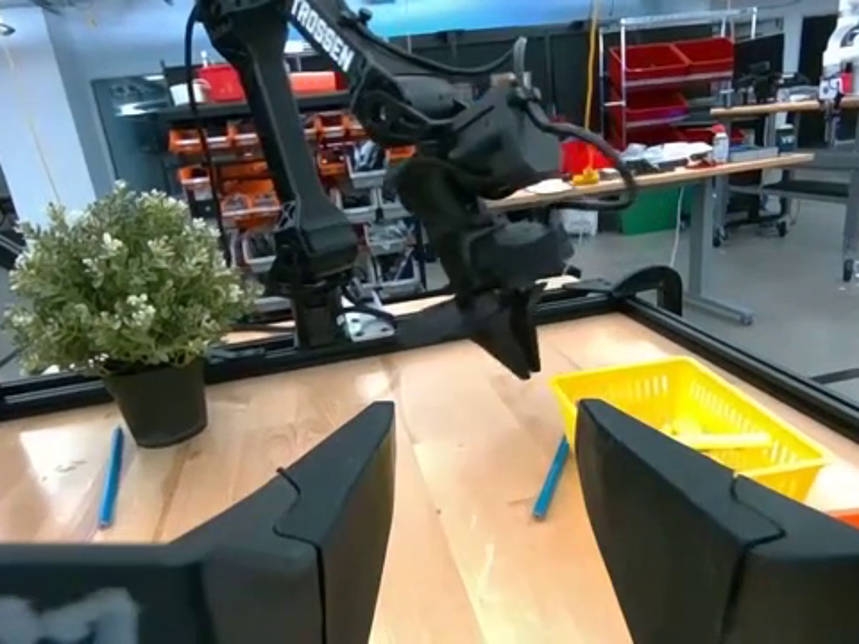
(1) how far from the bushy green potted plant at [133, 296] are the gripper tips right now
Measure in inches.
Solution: 16.0
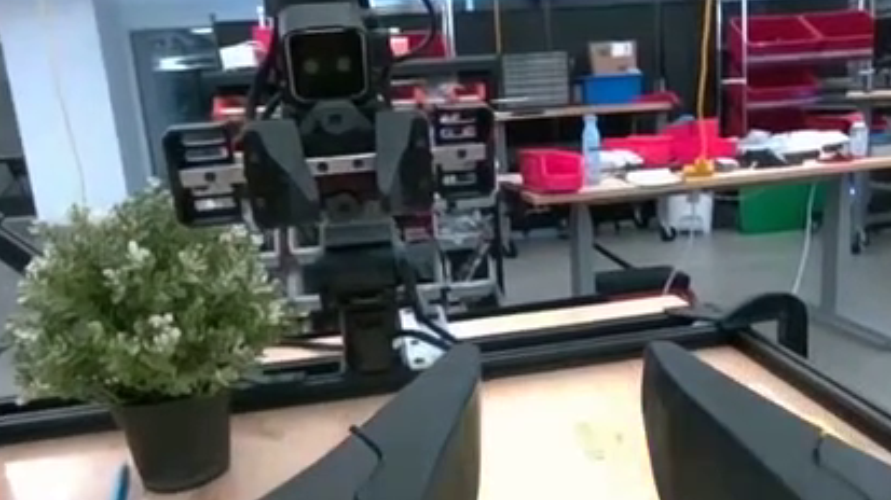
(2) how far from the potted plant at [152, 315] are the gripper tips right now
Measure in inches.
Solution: 16.5
